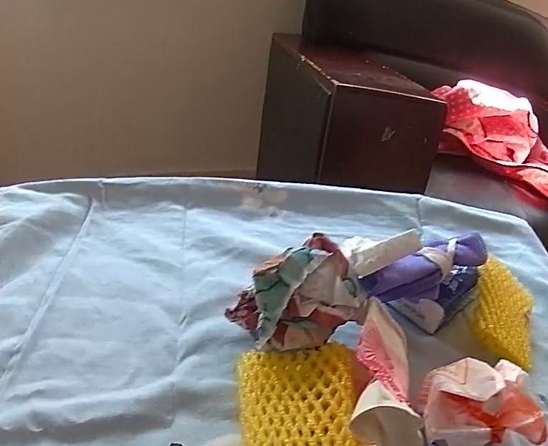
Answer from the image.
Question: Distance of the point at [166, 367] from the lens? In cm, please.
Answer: about 23.1 centimetres

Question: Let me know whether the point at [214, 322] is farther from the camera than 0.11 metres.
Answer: yes

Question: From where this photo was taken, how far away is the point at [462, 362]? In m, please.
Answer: about 0.204 metres

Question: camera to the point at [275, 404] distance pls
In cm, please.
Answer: about 19.6 centimetres

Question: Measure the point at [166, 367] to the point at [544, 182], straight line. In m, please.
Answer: about 0.942 metres

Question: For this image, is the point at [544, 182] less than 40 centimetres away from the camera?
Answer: no

